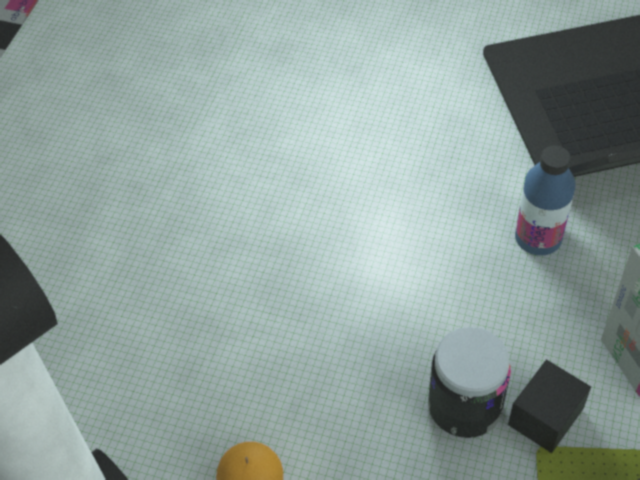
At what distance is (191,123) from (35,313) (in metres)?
0.750

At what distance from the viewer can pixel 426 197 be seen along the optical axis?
1309mm

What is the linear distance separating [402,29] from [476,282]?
16.27 inches

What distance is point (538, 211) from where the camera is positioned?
46.92 inches

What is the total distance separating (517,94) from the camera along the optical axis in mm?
1384

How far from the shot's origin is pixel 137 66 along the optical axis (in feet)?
4.767

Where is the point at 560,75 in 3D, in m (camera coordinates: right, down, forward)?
(0.306, -0.209, 1.401)

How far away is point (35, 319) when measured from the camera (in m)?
0.668

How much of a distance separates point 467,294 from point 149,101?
489mm

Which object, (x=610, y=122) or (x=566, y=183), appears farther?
(x=610, y=122)

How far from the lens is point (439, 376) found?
1.064m

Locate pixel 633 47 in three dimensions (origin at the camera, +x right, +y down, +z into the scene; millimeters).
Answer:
(405, -249, 1425)

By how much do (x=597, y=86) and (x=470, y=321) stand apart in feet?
1.253

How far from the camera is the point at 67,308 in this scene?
123.4cm

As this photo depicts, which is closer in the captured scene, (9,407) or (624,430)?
(9,407)

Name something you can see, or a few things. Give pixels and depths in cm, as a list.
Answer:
- box [548, 405]: 108.7 cm

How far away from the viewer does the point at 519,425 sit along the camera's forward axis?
111.3 cm
